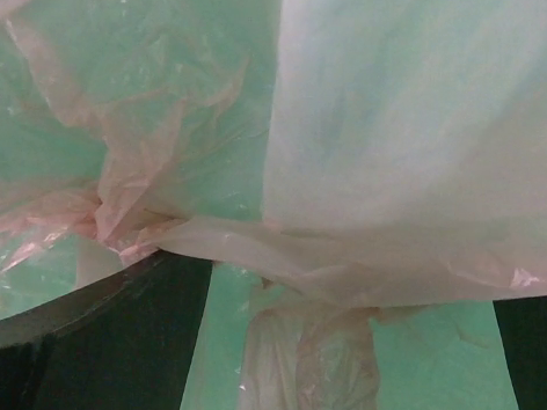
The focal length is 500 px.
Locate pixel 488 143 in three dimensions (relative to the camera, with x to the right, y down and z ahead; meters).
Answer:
(0.062, -0.018, 0.136)

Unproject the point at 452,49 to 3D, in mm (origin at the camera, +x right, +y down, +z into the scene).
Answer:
(53, -46, 139)

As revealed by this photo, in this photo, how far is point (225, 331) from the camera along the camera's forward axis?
145mm

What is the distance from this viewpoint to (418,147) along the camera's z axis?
0.140 meters

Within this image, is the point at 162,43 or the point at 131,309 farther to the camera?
the point at 162,43

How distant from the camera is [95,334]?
0.089m

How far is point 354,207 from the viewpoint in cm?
14.0

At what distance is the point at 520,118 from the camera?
135 mm

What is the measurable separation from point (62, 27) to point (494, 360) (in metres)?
0.151

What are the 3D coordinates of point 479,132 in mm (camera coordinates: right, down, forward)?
(59, -21, 137)

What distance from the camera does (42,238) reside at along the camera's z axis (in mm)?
143

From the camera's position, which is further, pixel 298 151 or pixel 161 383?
pixel 298 151

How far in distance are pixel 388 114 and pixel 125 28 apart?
0.253ft

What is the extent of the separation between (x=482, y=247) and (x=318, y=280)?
1.83 inches

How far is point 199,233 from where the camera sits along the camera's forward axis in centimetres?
13.7

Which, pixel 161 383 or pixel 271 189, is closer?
pixel 161 383

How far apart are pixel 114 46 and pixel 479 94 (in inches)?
4.10

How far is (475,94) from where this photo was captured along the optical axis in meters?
0.138

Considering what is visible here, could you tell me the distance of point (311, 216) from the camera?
0.142m
